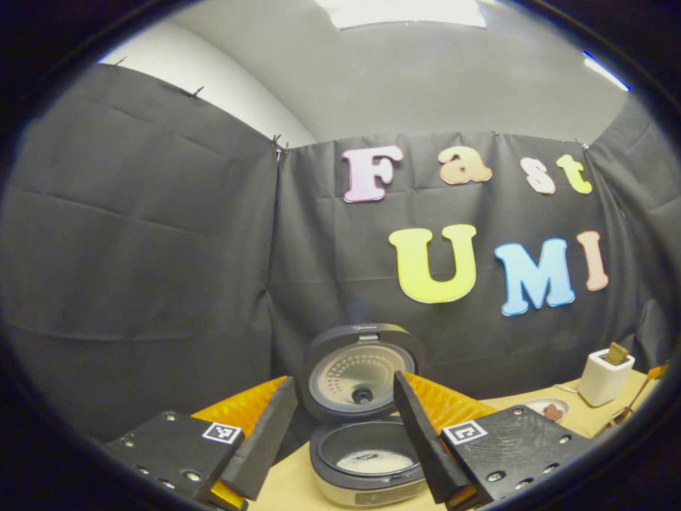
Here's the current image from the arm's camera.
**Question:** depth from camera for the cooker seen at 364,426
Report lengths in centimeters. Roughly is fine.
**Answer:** 36 cm

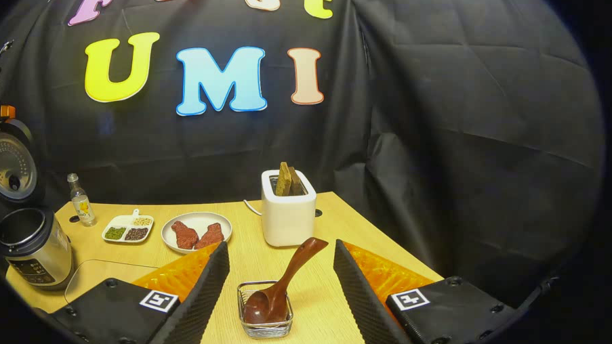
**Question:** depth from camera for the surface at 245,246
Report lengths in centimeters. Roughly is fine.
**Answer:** 52 cm

